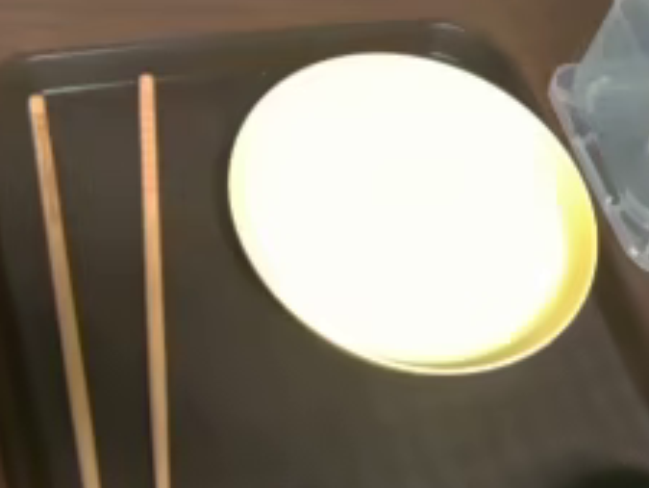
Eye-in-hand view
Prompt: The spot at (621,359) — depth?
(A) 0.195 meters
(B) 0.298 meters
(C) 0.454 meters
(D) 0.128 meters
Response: (C)

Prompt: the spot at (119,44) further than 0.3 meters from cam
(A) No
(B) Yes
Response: (B)

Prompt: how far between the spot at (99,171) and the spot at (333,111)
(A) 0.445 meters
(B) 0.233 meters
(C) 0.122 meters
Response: (C)

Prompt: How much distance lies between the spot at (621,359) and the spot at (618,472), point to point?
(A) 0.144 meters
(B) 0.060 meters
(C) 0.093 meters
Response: (B)

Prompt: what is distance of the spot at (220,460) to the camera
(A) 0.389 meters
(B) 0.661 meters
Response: (A)

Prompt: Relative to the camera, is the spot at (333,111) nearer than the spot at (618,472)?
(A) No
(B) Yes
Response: (A)

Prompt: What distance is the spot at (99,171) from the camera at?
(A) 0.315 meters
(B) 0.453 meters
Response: (B)

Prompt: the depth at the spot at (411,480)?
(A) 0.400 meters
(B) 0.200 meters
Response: (A)

